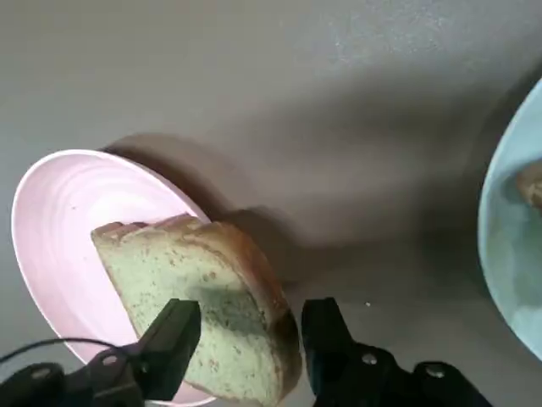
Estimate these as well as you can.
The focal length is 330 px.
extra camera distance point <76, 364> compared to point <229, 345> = 16.8cm
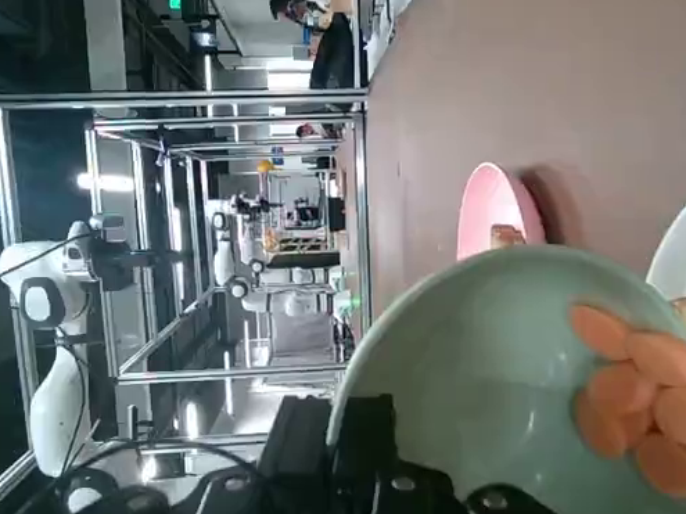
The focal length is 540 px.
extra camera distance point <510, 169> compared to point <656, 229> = 20.7cm
